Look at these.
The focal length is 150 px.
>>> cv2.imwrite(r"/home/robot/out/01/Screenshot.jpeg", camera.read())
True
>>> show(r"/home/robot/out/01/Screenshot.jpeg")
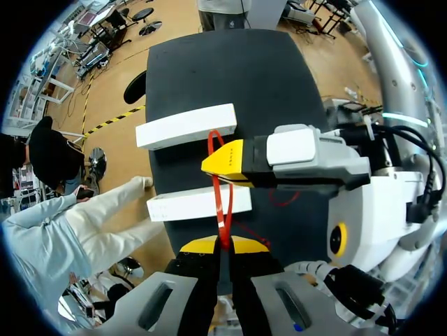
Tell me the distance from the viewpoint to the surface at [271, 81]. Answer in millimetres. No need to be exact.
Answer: 459
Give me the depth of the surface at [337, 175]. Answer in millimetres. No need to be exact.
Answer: 78
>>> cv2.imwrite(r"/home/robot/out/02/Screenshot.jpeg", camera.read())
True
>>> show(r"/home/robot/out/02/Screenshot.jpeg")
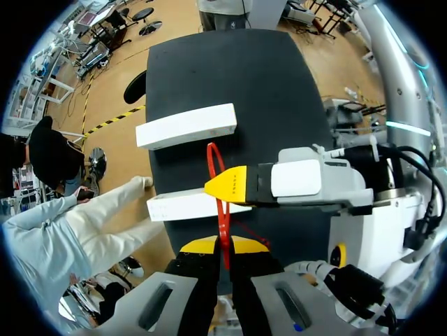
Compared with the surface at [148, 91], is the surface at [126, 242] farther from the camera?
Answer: Yes
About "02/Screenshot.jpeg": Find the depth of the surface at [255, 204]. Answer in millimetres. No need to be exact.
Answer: 104
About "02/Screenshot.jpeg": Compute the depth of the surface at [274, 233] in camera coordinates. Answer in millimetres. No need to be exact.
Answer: 484
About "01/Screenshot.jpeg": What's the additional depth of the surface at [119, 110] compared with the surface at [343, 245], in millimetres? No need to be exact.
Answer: 1122
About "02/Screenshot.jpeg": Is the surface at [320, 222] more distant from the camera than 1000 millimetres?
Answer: No
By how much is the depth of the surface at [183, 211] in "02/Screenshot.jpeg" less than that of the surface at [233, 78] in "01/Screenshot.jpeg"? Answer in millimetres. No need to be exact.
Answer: 94
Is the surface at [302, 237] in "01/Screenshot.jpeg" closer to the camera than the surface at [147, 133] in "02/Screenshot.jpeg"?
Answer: No
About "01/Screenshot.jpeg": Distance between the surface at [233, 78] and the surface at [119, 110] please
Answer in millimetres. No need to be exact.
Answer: 1451
